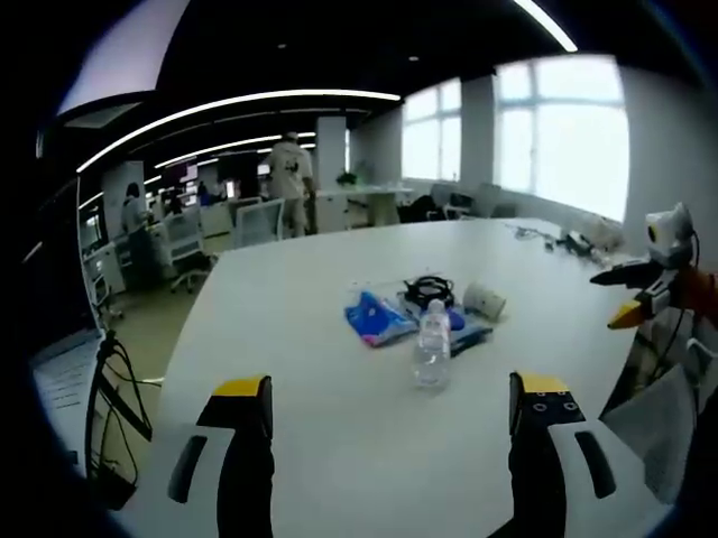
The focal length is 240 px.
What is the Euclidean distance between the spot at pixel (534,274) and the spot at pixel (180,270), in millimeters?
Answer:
3151 mm
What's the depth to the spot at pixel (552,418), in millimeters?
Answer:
62 mm
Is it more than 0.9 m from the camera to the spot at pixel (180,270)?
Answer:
Yes
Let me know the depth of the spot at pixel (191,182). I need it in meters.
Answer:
2.293 m
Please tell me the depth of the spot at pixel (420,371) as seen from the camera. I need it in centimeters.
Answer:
34.1 cm
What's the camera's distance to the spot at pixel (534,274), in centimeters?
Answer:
70.2 cm
